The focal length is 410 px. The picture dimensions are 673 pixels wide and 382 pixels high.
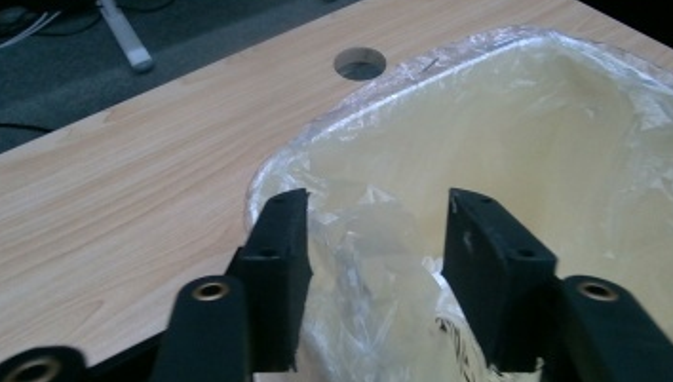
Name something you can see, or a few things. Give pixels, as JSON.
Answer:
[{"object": "clear plastic bag", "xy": [599, 143]}]

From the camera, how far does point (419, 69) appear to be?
0.161 meters

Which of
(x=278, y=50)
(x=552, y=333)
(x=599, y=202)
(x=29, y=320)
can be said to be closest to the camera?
(x=552, y=333)

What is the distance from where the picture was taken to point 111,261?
0.278 metres

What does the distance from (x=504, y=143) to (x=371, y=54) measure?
240mm

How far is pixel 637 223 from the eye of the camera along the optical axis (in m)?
0.162

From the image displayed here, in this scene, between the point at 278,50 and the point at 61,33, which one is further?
the point at 61,33

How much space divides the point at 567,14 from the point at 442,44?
0.146 m

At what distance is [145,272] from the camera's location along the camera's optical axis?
0.272 m

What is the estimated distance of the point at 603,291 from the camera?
6.6 centimetres

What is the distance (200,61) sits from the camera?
1.424 meters

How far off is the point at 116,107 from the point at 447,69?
31.5cm

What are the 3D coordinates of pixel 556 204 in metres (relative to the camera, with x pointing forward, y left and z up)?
(0.202, -0.108, -0.007)

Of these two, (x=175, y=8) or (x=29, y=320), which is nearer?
(x=29, y=320)

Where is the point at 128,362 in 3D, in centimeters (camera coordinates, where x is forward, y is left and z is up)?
(6.4, 3.3, -2.7)

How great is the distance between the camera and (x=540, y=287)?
7.2cm

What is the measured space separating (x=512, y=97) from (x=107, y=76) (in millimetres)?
1516

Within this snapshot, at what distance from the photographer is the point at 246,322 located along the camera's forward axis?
6.3 cm
